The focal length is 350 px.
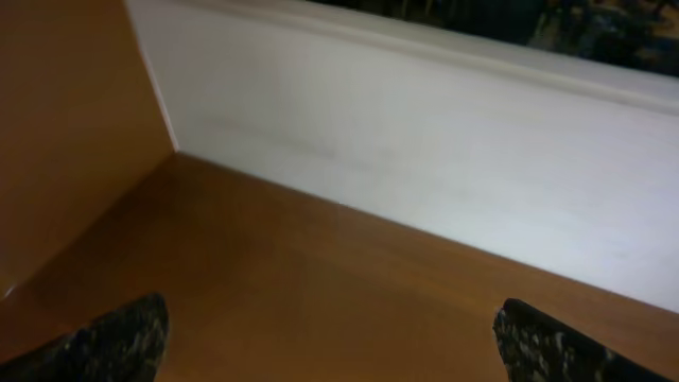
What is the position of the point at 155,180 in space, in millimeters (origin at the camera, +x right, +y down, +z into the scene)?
(-427, -27, 790)

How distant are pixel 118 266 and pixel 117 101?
1.051ft

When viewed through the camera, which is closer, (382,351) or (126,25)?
(382,351)

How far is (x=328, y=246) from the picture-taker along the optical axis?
69.6 centimetres

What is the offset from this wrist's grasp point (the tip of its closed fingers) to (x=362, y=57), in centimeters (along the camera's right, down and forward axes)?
(3.4, -24.3, 44.0)

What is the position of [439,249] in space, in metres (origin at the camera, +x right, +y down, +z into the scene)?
(0.203, 0.118, 0.709)

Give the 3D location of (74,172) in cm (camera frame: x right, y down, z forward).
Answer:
(-48.9, -3.7, 62.7)

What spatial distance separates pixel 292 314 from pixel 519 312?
54.9 centimetres

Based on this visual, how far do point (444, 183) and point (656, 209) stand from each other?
0.323 metres

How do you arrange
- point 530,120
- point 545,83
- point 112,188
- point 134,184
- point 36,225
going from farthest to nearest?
1. point 134,184
2. point 112,188
3. point 36,225
4. point 530,120
5. point 545,83

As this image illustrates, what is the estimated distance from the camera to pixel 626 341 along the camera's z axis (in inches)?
23.52

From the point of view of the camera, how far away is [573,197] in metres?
0.569

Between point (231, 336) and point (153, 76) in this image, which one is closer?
point (231, 336)

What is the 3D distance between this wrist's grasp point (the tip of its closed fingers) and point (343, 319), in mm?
529

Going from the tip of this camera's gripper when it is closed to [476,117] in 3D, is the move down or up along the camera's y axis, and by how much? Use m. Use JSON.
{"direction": "up", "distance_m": 0.151}

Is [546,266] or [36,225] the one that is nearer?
[36,225]

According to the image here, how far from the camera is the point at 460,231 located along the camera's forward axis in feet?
2.340

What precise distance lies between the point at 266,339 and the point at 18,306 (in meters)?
0.417

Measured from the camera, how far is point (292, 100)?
639mm

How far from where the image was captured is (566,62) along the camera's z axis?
465 millimetres

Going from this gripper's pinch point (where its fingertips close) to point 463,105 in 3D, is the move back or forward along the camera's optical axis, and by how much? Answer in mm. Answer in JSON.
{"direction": "forward", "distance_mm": 435}

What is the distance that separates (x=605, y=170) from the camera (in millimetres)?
518

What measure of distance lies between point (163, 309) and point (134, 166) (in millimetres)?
782

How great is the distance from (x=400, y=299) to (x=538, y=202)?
297mm

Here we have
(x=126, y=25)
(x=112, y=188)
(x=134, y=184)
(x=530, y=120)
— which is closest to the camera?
(x=530, y=120)

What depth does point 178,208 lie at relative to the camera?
0.737m

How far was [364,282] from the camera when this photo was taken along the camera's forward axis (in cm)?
64.4
